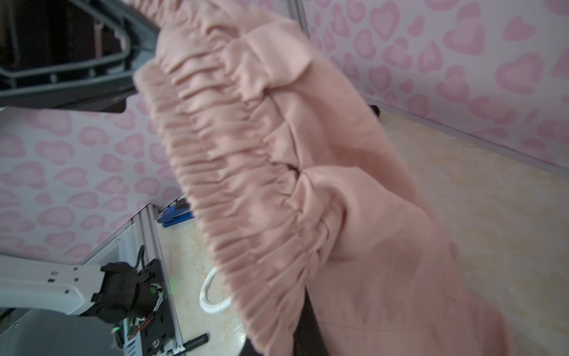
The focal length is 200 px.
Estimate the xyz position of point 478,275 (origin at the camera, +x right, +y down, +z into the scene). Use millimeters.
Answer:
(300, 140, 306)

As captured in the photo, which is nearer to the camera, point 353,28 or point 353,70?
point 353,28

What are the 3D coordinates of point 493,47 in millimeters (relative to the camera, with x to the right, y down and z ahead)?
(350, -203, 332)

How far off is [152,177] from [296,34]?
2.325 feet

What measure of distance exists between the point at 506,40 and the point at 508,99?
0.317 feet

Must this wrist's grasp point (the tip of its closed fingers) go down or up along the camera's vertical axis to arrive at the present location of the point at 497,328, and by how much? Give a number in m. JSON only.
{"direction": "down", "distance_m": 0.138}

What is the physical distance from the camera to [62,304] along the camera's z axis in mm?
318

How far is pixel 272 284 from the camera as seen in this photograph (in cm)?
6.5

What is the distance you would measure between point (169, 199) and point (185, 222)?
18.5cm

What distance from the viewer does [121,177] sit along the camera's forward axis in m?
0.596

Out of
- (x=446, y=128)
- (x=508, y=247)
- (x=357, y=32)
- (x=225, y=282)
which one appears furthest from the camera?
(x=357, y=32)

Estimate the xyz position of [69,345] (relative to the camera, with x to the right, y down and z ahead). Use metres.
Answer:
(-0.515, 0.377, 0.479)

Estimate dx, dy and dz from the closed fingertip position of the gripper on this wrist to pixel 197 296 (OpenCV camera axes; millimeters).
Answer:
(-191, 197, 352)

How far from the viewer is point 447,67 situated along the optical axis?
15.76 inches

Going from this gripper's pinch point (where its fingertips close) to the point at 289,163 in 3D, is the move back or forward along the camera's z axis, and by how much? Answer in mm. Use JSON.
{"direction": "back", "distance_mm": 19}

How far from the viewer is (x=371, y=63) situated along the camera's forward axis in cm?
53.8

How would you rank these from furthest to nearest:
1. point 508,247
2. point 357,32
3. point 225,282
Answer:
point 357,32 → point 508,247 → point 225,282

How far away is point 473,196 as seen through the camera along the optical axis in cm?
36.5

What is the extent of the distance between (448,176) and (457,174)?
0.015 metres

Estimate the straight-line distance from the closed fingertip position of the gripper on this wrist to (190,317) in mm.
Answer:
449

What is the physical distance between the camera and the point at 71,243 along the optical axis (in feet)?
1.976

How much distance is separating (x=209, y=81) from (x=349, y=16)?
59.2 centimetres

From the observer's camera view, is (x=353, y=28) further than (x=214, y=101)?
Yes

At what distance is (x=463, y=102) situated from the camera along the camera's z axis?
415 mm

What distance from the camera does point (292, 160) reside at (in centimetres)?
7.4

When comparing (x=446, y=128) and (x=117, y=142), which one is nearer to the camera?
(x=446, y=128)

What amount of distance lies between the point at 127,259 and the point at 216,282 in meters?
0.327
